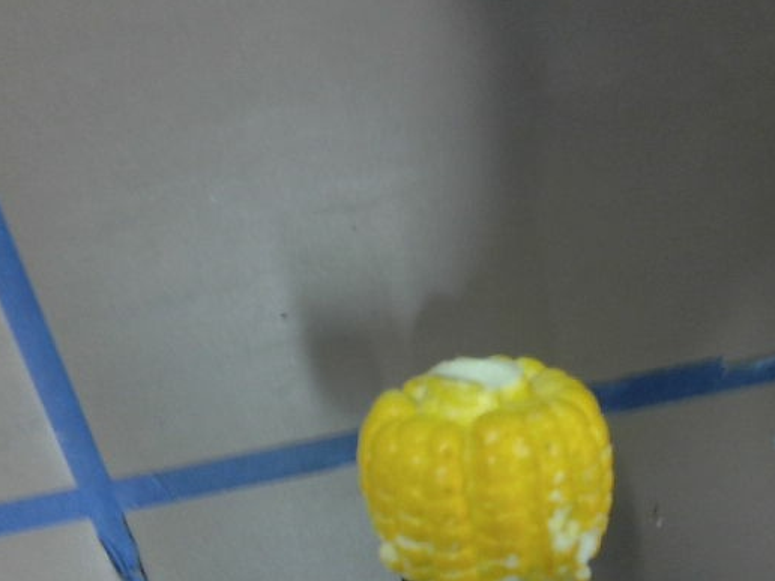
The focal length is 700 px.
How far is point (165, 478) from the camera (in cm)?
20.5
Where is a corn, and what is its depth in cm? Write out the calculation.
Position in the image: (485, 455)
Opposite edges: (376, 529), (604, 529)
Size in pixels = 604 - 376 = 228 px
Physical size ≈ 4.5 cm
Depth = focal length × physical size / size in pixels = 700 × 4.5 / 228 = 13.8 cm
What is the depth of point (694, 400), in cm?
19.9
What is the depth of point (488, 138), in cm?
17.5
